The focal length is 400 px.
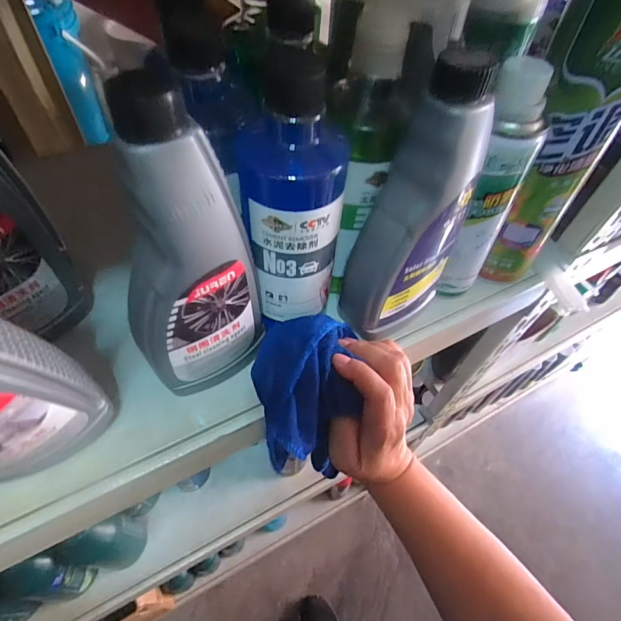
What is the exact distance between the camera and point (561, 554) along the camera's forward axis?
4.460 feet

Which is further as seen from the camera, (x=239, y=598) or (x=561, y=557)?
(x=561, y=557)

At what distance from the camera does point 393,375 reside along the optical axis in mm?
284

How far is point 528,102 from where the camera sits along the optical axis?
24.5 centimetres

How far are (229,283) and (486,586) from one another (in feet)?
0.931

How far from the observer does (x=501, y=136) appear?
0.254 m

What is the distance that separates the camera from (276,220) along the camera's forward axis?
23.1 centimetres

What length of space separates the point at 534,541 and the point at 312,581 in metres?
0.792

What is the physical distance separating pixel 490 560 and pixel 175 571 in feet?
1.556

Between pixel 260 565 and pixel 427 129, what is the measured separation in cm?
130.8

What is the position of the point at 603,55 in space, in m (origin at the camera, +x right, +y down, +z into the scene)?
(0.168, -0.146, 0.229)

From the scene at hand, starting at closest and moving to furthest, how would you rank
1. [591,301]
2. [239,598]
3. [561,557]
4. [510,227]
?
[510,227] < [591,301] < [239,598] < [561,557]

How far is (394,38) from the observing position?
0.229 m

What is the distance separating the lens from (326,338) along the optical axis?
0.911 ft

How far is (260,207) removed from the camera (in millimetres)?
229

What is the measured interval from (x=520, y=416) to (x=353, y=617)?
3.038 feet

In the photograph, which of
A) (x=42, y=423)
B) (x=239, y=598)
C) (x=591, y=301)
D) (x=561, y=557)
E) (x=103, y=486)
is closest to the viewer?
(x=42, y=423)

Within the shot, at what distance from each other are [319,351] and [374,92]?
0.555 feet

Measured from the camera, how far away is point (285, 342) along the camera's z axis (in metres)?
0.278

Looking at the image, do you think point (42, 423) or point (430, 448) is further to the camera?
point (430, 448)

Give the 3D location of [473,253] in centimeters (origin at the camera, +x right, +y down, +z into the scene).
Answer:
(13.2, -4.6, 32.3)

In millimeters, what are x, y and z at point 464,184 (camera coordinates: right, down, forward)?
(94, -77, 244)

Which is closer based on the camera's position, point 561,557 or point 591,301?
point 591,301
